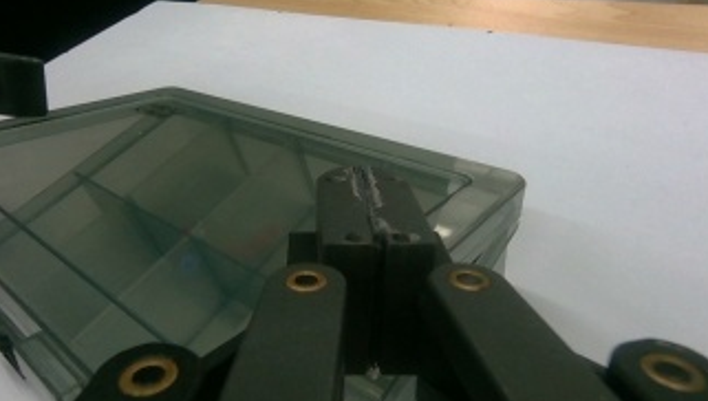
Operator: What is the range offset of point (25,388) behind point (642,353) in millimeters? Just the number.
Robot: 127
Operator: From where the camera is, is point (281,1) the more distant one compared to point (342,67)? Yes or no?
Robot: Yes.
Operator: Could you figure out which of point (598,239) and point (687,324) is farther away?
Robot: point (598,239)
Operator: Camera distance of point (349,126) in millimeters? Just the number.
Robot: 282
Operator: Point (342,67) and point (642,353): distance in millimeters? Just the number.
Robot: 300
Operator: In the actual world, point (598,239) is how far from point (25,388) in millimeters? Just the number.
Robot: 244
